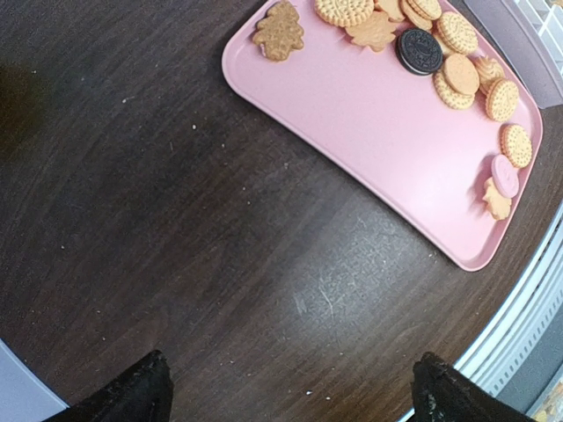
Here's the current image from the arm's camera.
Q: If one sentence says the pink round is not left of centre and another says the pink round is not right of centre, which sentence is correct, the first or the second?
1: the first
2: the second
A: 1
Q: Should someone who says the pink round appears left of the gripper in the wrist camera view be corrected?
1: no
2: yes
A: 2
